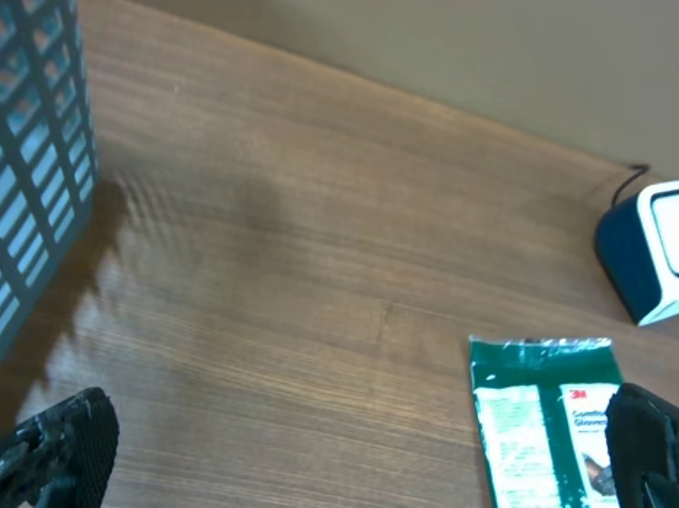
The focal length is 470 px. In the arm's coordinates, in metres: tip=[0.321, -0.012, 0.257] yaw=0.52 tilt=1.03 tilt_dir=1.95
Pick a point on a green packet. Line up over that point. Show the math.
Green packet: pixel (545, 419)
Where the gripper would land: (262, 499)
Offset right in the picture ≈ 0.218 m
Offset up in the picture ≈ 0.062 m
Picture right, in the arm's axes = (cos(yaw), sin(yaw)) = (cos(0.52), sin(0.52)) = (0.868, 0.497)
Picture up, in the arm's axes = (-sin(yaw), cos(yaw)) = (-0.497, 0.868)
Move = offset right × picture right + offset up × picture up = 0.218 × (0.868, 0.497) + 0.062 × (-0.497, 0.868) = (0.158, 0.162) m
Target = tip + move = (0.321, -0.012) + (0.158, 0.162) = (0.479, 0.150) m
Distance to move = √(0.158² + 0.162²) = 0.226 m
Already lined up (within 0.02 m)? 0.226 ≥ 0.02, so no
